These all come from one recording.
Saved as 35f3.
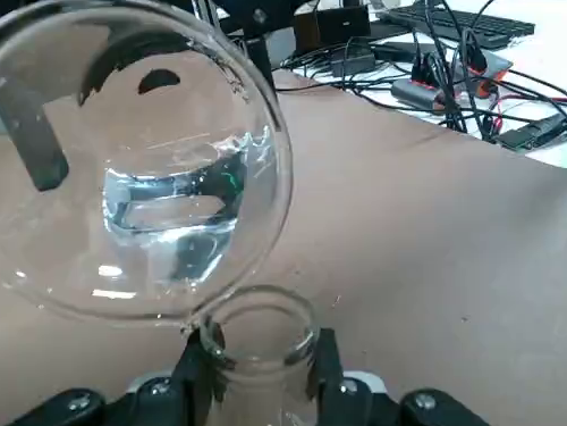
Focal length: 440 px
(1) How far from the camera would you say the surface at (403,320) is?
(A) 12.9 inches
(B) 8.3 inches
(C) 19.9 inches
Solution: (A)
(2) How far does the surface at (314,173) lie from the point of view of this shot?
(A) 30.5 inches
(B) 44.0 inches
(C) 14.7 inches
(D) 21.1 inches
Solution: (D)
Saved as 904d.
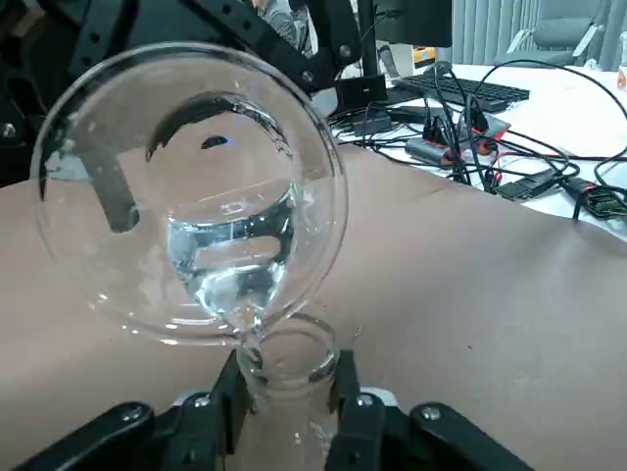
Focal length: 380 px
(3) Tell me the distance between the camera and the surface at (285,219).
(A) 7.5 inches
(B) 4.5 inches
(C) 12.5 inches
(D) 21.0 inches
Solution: (A)
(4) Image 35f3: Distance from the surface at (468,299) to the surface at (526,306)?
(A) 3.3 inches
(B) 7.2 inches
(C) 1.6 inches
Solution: (C)
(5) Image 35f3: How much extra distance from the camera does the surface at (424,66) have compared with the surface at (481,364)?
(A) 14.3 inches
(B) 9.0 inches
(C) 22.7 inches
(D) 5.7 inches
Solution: (A)
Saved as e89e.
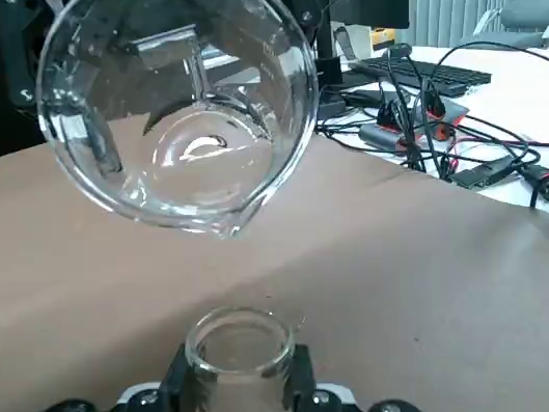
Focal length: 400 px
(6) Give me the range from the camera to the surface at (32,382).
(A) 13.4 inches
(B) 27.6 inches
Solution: (A)
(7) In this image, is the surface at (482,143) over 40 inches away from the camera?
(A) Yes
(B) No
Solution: (B)
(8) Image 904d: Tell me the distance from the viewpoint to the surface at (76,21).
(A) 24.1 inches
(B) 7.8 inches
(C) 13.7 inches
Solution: (B)
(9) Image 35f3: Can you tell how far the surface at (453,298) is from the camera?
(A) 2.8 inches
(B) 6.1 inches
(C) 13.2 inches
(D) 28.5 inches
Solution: (C)
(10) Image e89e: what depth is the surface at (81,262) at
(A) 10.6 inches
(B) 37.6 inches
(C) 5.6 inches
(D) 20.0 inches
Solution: (D)
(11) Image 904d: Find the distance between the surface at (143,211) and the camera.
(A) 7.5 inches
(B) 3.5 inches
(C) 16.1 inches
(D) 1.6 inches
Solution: (A)
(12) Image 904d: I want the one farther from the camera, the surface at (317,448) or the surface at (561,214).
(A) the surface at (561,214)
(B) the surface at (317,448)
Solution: (A)
